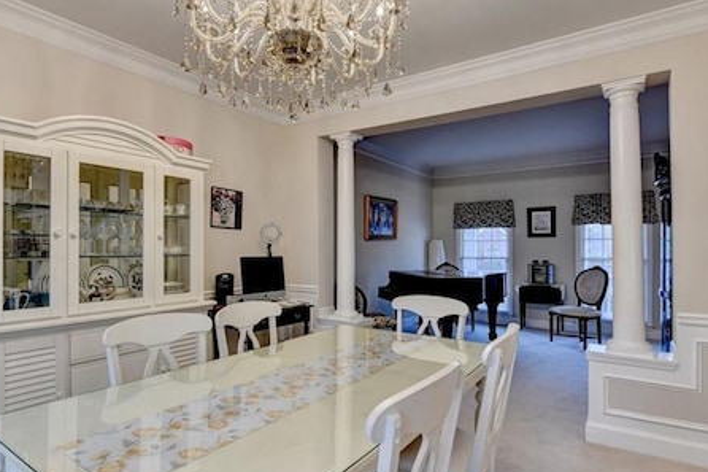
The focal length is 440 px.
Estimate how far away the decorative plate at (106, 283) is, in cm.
262.7
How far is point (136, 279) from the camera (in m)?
2.752
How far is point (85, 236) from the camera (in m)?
2.557
